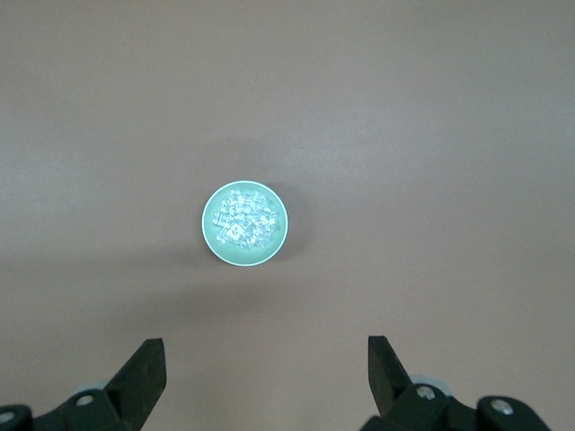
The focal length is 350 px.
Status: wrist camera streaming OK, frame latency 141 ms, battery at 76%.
1. So how far away from us is the ice located at (242,223) in this picture, in meters?
0.570
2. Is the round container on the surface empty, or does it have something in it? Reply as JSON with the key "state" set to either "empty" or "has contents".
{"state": "has contents"}
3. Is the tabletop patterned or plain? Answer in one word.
Plain
4. What's the depth of the point at (83,46) in this frame, in meters?
0.566
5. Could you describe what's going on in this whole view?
A small mint-green bowl filled with clear and whitish little pieces sits on a plain grayish-beige surface. Two black gripper fingers reach in from the bottom of the view, and nothing else is on the surface.
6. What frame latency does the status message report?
141 ms
